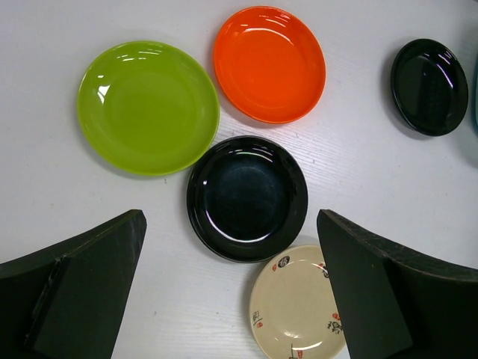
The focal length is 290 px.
Q: How wide must the gripper open to fit around the black plate located at (248,188)?
A: 5.8 inches
Q: I'm about to grab the lime green plate located at (148,104). How wide is it?
A: 5.9 inches
Q: distance camera the black plate located at (248,188)
A: 14.0 inches
